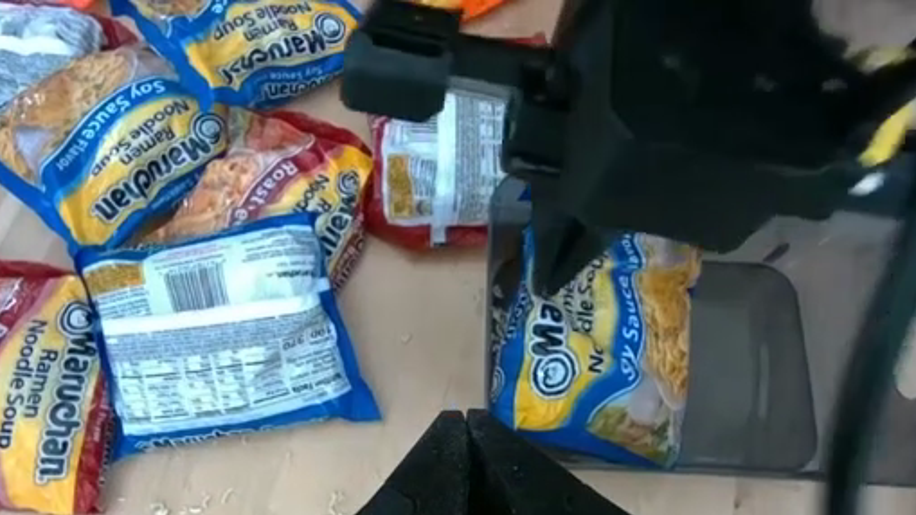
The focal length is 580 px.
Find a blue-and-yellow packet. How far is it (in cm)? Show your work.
Position in the image: (99, 144)
Opposite edges: (33, 210), (170, 67)
Apparent size = √((170 − 33)² + (210 − 67)²) = 198 px
Actual size ≈ 11.7 cm
Depth = focal length × actual size / apparent size = 580 × 11.7 / 198 = 34.3 cm
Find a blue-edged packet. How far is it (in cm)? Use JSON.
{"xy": [254, 51], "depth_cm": 35.0}
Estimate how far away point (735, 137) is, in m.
0.128
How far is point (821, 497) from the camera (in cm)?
30.7
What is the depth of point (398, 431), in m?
0.325
